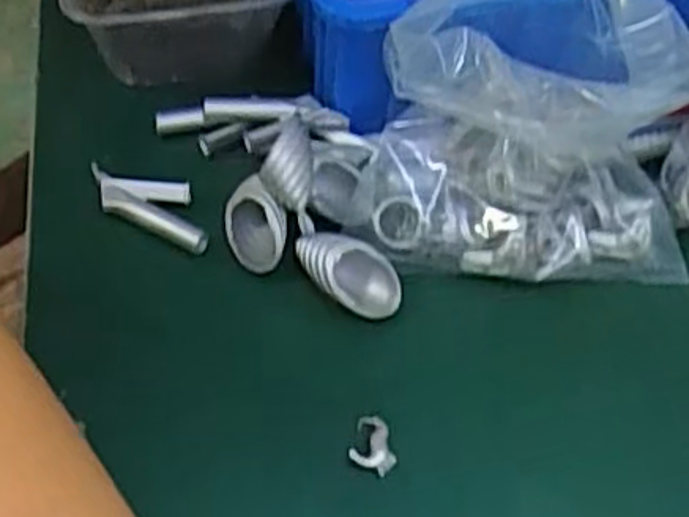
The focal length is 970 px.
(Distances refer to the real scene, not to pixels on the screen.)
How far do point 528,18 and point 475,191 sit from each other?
72mm

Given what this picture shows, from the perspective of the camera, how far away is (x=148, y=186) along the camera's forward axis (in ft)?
1.384

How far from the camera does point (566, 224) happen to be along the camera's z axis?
0.403 meters

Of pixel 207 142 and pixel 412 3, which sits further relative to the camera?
pixel 207 142

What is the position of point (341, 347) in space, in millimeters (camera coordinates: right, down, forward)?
(-2, 35, 387)

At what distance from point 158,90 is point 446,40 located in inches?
6.46

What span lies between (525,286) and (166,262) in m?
0.152

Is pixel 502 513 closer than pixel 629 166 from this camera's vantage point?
Yes

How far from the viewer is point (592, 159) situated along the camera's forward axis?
1.425 feet

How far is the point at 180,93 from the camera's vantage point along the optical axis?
1.545 feet

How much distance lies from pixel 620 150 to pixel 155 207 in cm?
20.6

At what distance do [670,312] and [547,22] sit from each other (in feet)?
0.419

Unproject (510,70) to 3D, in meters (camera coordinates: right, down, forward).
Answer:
(0.063, -0.072, 0.376)

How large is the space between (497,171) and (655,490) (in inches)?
5.22

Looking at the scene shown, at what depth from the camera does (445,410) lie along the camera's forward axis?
376 millimetres

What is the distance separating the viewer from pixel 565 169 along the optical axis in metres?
0.398

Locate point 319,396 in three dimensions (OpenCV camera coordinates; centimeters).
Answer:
(-1.0, 5.3, 37.4)

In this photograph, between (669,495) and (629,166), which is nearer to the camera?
(669,495)

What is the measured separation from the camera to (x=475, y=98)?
384 millimetres

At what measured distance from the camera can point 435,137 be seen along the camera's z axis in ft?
1.338

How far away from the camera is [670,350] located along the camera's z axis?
0.396m
